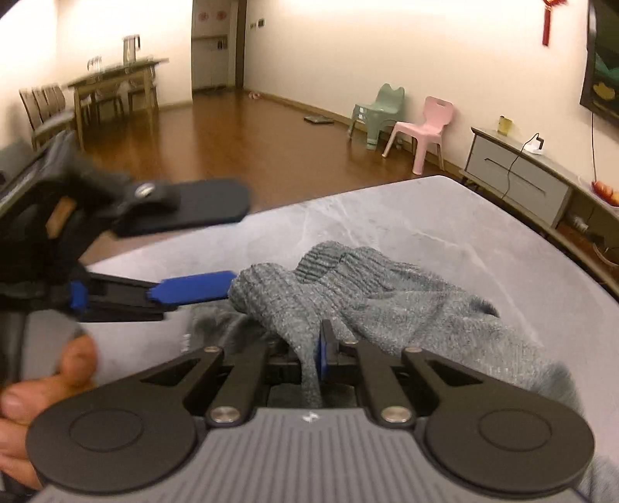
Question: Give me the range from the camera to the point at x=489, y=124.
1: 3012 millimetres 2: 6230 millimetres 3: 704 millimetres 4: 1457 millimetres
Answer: 4

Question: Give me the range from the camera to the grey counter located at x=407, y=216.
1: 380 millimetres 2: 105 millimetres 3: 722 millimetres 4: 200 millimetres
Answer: 1

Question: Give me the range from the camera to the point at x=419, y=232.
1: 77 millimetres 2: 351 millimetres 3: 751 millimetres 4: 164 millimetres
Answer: 2

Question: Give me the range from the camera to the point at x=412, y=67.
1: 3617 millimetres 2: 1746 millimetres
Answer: 2

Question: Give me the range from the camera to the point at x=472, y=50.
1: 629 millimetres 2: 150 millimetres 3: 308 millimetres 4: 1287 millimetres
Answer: 4

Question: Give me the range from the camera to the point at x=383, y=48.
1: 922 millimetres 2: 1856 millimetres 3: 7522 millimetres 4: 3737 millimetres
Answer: 2

